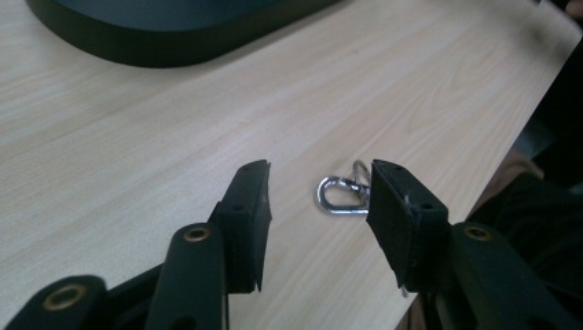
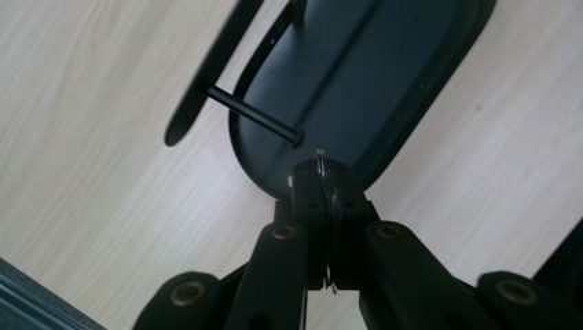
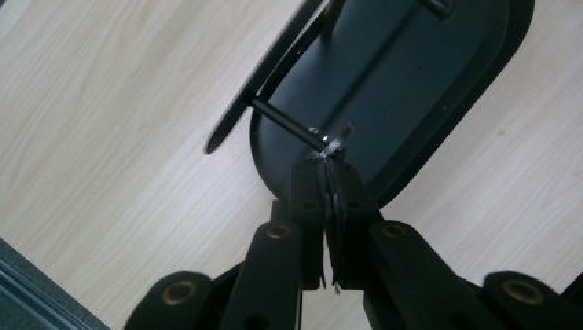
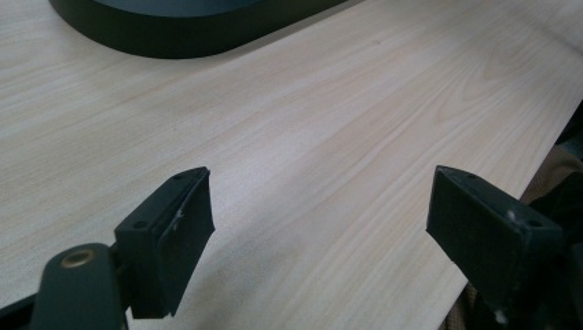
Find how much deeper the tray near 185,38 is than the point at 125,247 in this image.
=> 109 millimeters.
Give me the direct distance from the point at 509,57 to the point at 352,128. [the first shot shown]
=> 248 millimeters.
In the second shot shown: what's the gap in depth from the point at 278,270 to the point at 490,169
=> 235 millimeters.
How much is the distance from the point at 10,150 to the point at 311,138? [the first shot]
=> 161 millimeters.
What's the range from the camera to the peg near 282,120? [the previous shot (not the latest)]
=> 113 millimeters.
